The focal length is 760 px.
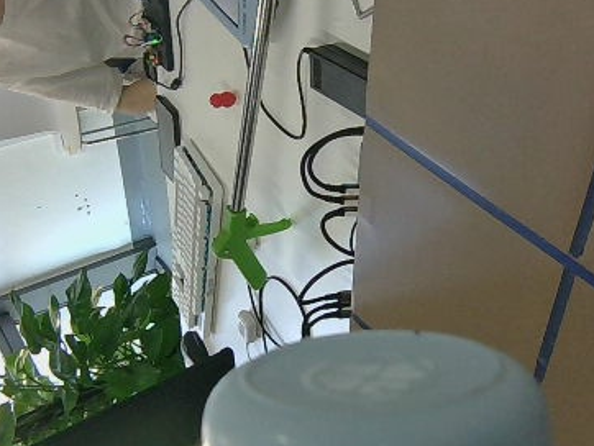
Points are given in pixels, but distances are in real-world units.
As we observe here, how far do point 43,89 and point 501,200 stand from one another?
1.245 meters

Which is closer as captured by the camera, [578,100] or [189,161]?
[578,100]

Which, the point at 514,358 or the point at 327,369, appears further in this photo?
the point at 514,358

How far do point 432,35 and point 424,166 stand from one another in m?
0.113

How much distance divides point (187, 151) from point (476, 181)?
29.65 inches

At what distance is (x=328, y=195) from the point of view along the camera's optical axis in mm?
824

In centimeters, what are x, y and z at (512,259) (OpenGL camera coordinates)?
(16.5, -2.8, -57.6)

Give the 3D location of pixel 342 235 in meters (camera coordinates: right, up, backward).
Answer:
(0.054, -0.015, -0.899)

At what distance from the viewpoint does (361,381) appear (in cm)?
13.6

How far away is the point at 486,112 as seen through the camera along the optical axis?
54.6 cm

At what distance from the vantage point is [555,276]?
54.1 centimetres

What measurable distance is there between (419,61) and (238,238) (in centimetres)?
47.2

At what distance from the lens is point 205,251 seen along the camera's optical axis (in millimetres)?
1324

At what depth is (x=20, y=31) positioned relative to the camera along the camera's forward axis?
146.7 centimetres

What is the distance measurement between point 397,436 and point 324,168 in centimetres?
79.1

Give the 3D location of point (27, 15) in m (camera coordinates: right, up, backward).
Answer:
(-0.511, 0.393, -1.451)

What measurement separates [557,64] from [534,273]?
16.1cm

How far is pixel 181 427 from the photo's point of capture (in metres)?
1.033

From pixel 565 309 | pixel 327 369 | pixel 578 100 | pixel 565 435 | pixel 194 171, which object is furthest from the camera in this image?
pixel 194 171

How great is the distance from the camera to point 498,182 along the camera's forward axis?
0.560 m

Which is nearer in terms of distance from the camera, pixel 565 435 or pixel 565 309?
pixel 565 309

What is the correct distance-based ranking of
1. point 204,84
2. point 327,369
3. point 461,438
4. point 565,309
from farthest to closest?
1. point 204,84
2. point 565,309
3. point 327,369
4. point 461,438

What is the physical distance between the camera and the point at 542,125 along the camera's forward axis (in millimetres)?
504
